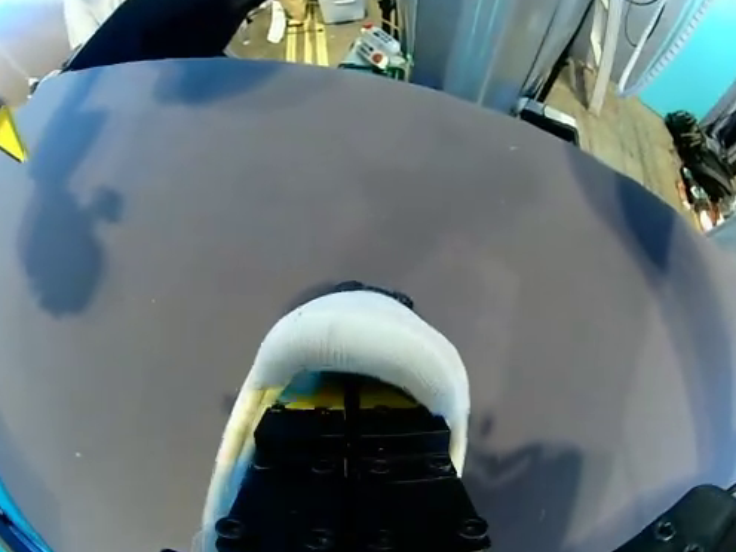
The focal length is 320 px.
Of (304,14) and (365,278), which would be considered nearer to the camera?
(365,278)

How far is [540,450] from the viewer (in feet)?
0.504

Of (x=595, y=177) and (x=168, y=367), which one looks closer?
(x=168, y=367)

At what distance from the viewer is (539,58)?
40.7cm

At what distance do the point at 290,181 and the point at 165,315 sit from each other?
12.6 centimetres

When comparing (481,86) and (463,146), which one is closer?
(463,146)

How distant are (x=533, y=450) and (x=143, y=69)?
54.4cm

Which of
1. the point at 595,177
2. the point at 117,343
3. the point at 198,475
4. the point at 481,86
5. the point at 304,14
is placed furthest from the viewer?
the point at 304,14

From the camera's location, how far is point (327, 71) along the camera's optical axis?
23.2cm

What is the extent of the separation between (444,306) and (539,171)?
0.432 feet

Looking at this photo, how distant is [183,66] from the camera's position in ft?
0.812

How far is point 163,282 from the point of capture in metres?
0.183

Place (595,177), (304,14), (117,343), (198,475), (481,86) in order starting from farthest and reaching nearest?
(304,14)
(481,86)
(595,177)
(117,343)
(198,475)

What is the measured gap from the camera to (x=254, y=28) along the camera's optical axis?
136.2cm

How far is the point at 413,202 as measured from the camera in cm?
19.7

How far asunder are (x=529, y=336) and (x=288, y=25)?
197.2 centimetres

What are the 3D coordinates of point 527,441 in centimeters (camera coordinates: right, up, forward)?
(9.8, -10.3, 15.6)

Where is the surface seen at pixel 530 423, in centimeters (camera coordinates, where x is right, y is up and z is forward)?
(10.0, -9.2, 15.9)

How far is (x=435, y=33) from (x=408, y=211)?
17.51 inches

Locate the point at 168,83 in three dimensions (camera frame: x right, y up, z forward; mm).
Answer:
(-214, 204, 240)

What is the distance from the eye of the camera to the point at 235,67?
0.785 feet

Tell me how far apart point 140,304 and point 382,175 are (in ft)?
0.636

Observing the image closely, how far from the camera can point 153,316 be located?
0.177 m
